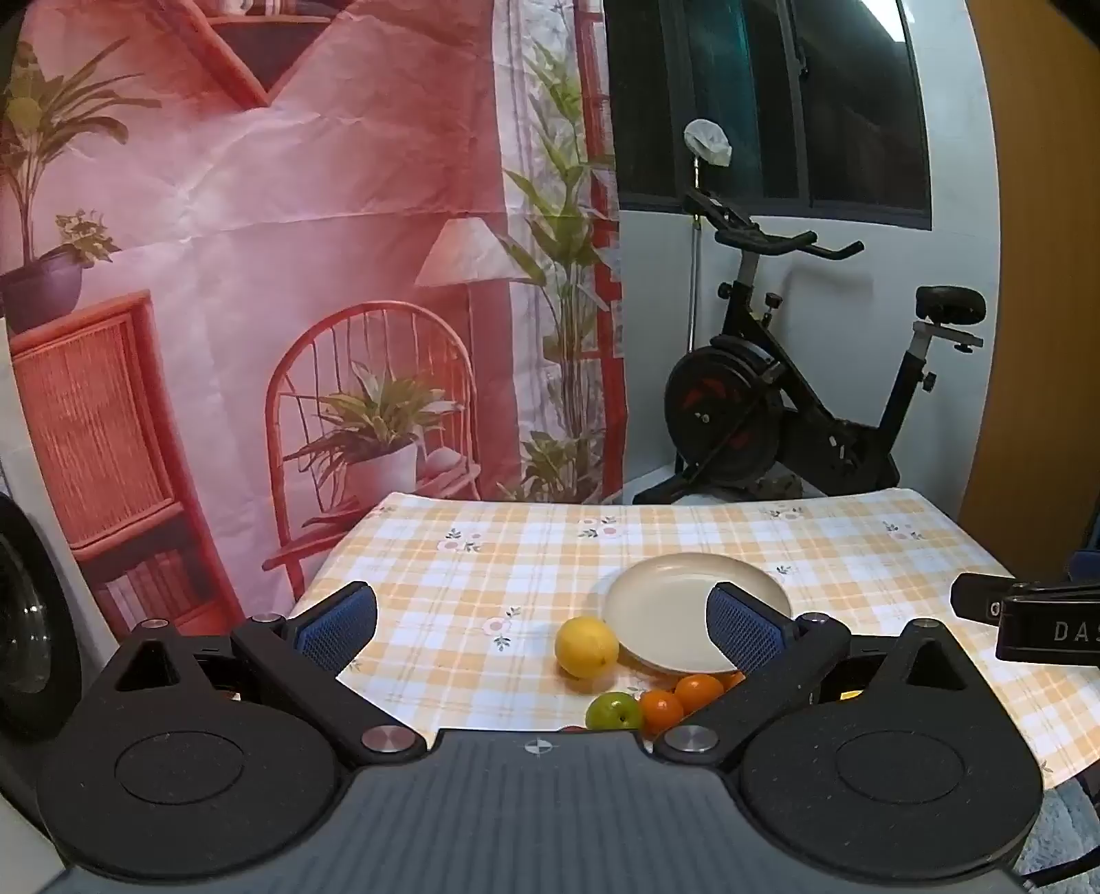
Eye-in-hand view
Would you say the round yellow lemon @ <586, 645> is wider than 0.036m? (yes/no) Yes
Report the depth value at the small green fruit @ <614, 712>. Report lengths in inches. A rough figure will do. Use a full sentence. The distance between the lens and the small green fruit @ <614, 712> is 14in.
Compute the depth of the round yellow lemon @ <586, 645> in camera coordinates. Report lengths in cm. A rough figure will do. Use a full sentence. The round yellow lemon @ <586, 645> appears at a camera distance of 42cm.
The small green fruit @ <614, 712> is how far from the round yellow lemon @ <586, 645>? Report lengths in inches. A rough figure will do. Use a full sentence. The segment joining the round yellow lemon @ <586, 645> and the small green fruit @ <614, 712> has a length of 3in.
